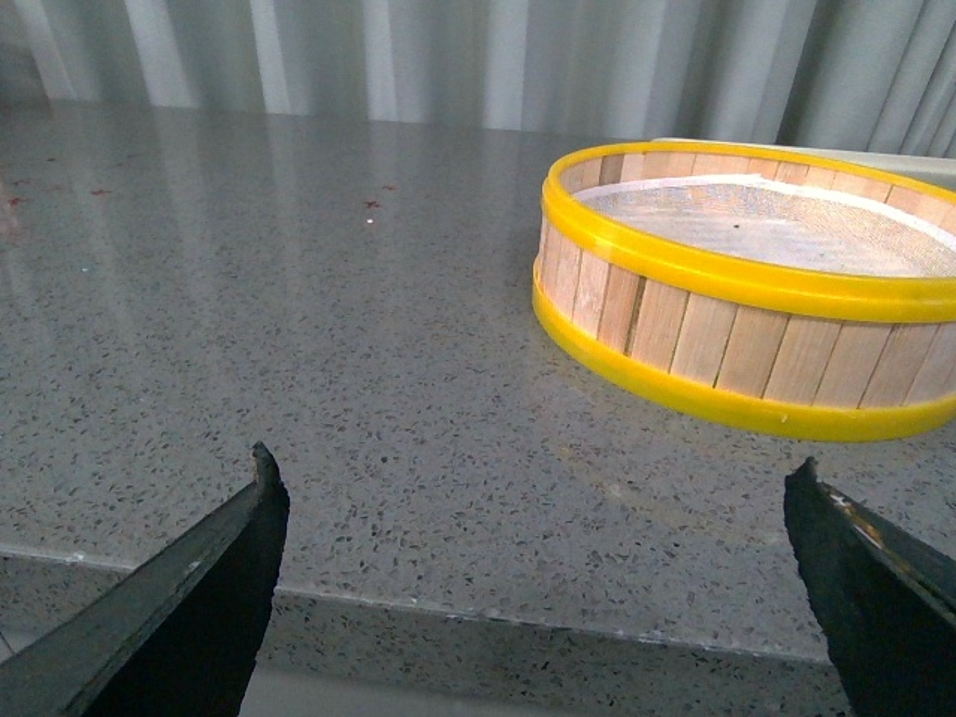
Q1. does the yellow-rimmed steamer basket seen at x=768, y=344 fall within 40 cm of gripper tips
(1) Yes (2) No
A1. 1

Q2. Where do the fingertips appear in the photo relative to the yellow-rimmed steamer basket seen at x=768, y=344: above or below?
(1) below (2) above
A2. 1

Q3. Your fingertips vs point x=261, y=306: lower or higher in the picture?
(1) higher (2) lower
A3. 2

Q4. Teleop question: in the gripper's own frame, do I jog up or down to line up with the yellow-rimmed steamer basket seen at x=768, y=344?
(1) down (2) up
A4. 1

